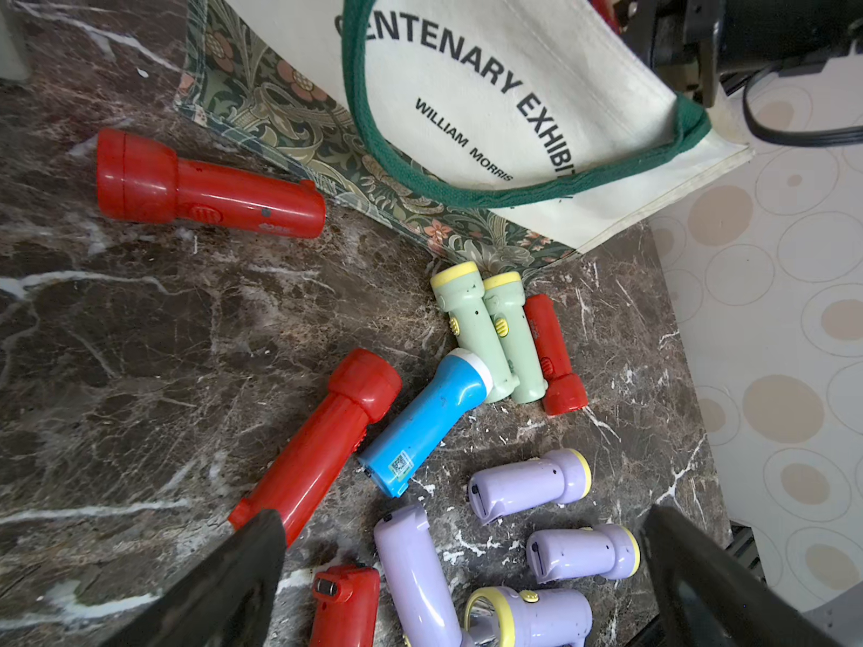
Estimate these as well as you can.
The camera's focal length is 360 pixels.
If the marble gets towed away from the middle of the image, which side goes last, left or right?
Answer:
right
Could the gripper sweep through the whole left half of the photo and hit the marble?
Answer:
yes
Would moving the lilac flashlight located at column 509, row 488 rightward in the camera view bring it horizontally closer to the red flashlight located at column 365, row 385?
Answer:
no
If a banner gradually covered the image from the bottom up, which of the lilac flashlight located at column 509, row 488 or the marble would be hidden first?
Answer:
the lilac flashlight
